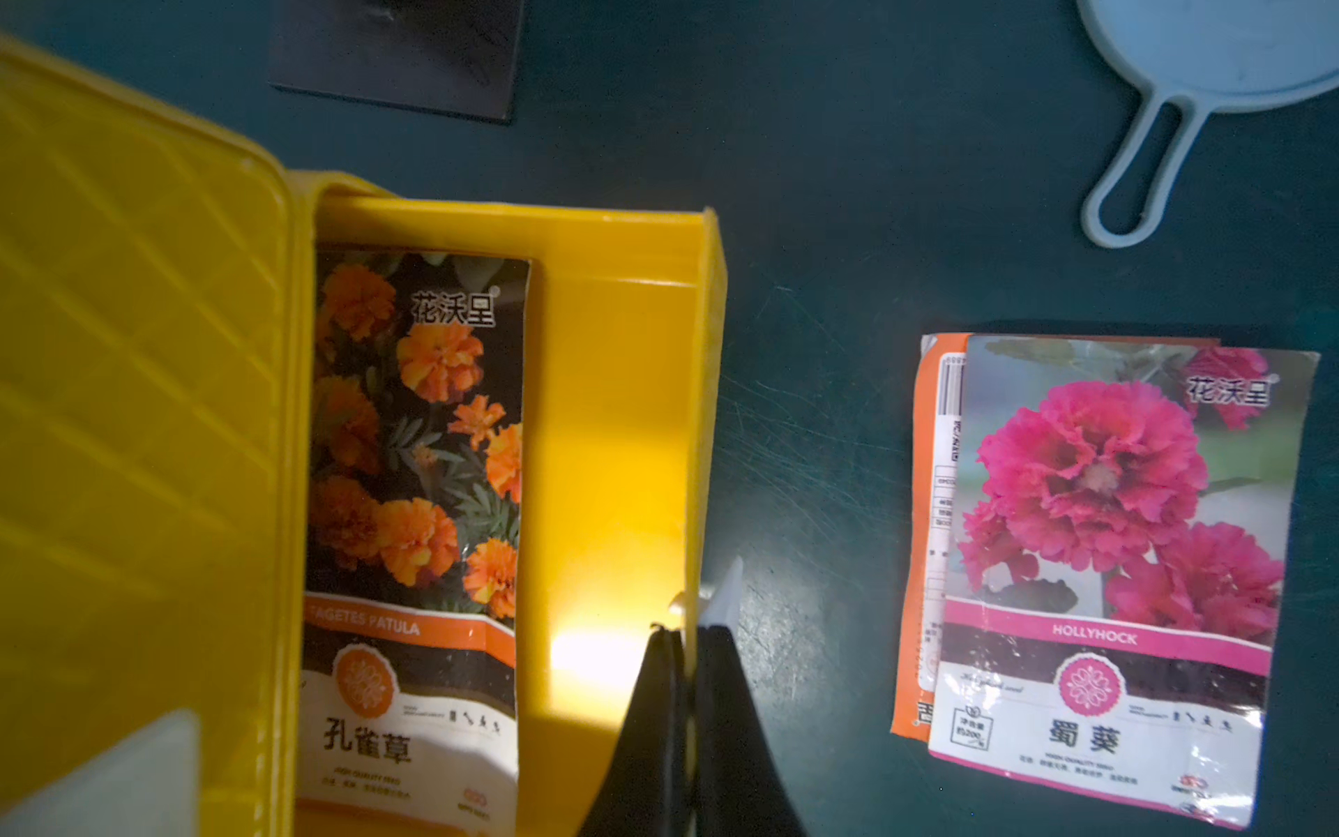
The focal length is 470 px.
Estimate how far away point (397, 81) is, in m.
0.24
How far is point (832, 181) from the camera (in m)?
0.21
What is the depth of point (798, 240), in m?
0.21
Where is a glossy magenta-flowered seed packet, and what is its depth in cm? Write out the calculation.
Position in the image: (1127, 463)
Opposite edges: (1079, 792), (1144, 343)
Span in pixels = sqrt((1144 - 1079)^2 + (792 - 343)^2) = 454 px
Actual span ≈ 17.5 cm
Distance = focal length * actual span / span in pixels = 470 * 17.5 / 454 = 18.1 cm
